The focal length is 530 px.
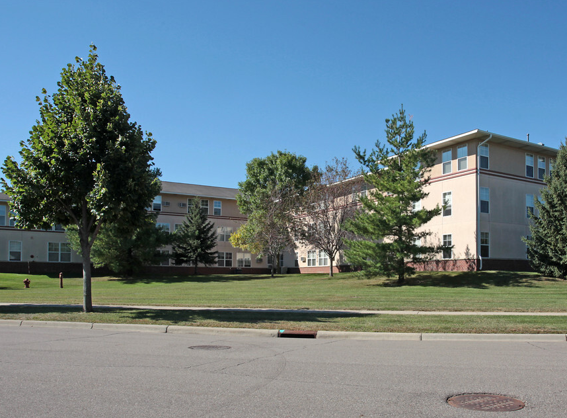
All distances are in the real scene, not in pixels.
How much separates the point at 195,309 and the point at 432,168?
80.6 ft

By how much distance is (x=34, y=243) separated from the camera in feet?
176

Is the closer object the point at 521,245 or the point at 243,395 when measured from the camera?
the point at 243,395

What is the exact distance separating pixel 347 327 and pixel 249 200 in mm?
39693

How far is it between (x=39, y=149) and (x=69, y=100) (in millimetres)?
1864

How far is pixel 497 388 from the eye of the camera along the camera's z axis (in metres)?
6.69

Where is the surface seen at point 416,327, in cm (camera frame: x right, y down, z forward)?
(340, 303, 1318)

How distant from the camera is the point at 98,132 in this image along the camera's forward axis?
56.9 feet

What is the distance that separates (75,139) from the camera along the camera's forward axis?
1705 centimetres

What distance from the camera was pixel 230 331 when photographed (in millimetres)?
13552

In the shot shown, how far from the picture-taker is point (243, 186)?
174 feet

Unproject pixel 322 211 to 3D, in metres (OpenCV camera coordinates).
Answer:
(3.28, 0.26, 43.61)

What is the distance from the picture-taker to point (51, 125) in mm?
17227

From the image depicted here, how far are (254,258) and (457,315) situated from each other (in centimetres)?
4755

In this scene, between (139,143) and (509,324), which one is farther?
(139,143)

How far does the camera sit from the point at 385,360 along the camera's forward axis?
915 cm

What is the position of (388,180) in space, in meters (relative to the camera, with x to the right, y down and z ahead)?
(6.31, -1.72, 31.41)

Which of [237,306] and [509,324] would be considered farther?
[237,306]

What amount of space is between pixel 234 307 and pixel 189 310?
1.84 metres

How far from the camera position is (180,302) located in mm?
21989

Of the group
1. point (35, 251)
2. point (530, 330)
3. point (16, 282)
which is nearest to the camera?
point (530, 330)

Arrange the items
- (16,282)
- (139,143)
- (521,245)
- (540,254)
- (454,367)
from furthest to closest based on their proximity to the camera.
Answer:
(16,282)
(521,245)
(540,254)
(139,143)
(454,367)

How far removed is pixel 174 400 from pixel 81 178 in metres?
12.9
